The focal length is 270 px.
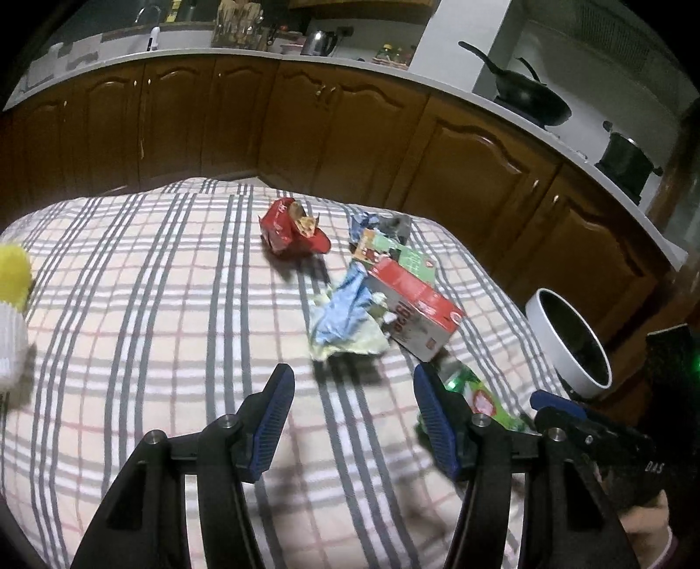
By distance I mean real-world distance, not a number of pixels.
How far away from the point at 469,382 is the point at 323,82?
124.7cm

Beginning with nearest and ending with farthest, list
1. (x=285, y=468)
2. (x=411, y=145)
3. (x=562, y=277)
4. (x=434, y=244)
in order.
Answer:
(x=285, y=468)
(x=434, y=244)
(x=562, y=277)
(x=411, y=145)

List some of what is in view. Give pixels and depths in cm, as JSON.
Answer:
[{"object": "red-and-white carton", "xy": [416, 311], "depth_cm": 20.8}]

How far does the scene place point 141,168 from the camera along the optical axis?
0.816m

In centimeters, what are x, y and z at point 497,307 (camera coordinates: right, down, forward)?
(18.5, 1.9, 31.8)

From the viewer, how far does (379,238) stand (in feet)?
0.953

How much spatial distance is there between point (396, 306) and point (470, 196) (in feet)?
2.114

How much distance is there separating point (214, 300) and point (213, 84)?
3.773 ft

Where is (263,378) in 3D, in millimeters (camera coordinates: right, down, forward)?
(-64, 60, 182)

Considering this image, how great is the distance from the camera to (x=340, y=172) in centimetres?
103.7

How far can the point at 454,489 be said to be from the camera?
15.1 cm

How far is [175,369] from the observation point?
0.163 meters

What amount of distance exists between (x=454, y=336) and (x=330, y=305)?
0.145m

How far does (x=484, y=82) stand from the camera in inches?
29.23

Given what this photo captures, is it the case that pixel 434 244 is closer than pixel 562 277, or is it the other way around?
pixel 434 244

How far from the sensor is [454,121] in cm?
64.7

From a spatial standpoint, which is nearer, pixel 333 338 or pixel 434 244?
pixel 333 338

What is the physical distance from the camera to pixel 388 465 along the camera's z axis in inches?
6.27
